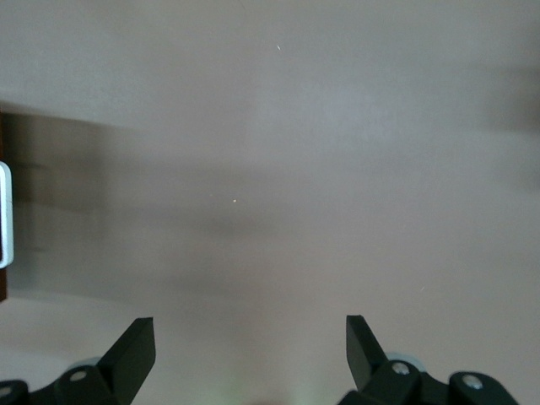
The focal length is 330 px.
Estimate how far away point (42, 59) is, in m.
0.575
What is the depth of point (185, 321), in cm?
66.3
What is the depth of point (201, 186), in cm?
60.3
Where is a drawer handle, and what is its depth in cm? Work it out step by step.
Location: (3, 216)
Edge pixels: (7, 164), (7, 266)
Span in the image = 266 - 164 = 102 px
True span ≈ 15.7 cm
Distance from the camera = focal length × true span / span in the image = 330 × 15.7 / 102 = 50.8 cm
